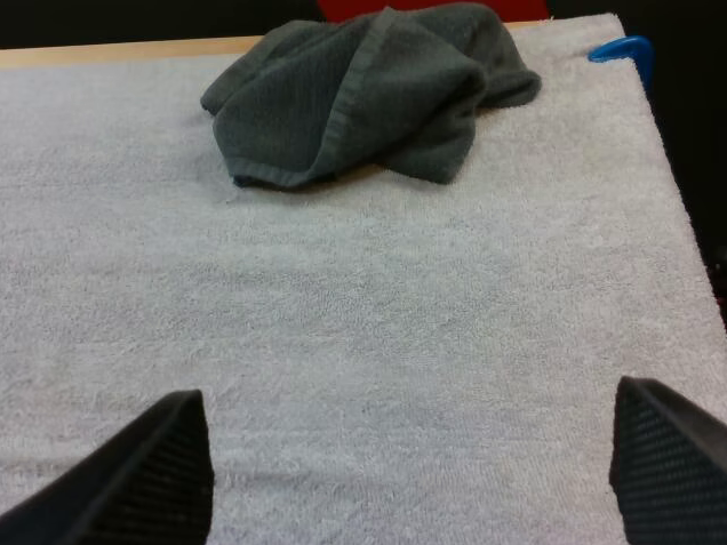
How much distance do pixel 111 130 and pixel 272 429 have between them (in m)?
0.35

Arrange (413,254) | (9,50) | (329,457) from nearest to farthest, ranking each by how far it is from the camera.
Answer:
(329,457)
(413,254)
(9,50)

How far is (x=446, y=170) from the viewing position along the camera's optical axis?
1.696ft

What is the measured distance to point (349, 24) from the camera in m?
0.56

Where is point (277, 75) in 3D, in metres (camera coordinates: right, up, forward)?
(-0.068, 0.154, 0.552)

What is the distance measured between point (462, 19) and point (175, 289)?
31.2cm

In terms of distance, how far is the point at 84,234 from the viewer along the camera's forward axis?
51.4 cm

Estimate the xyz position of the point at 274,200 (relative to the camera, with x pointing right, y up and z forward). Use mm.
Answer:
(-66, 54, 522)

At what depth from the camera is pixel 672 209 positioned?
47.1cm

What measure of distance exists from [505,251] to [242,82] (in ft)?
0.91

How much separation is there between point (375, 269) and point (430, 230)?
52 millimetres

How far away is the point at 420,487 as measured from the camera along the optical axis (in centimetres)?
34.5

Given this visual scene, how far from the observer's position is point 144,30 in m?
0.88

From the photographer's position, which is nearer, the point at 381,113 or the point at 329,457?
the point at 329,457

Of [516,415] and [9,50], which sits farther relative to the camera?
[9,50]

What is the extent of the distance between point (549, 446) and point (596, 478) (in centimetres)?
2.7

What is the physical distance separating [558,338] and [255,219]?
23.2 centimetres

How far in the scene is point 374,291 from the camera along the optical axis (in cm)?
44.4

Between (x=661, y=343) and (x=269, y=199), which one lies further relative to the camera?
(x=269, y=199)

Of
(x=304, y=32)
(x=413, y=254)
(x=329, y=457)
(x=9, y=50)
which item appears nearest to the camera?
(x=329, y=457)

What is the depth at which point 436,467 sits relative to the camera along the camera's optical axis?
0.35 m

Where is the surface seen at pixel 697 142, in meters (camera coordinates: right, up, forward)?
(0.450, 0.176, 0.943)

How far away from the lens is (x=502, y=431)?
1.190 feet
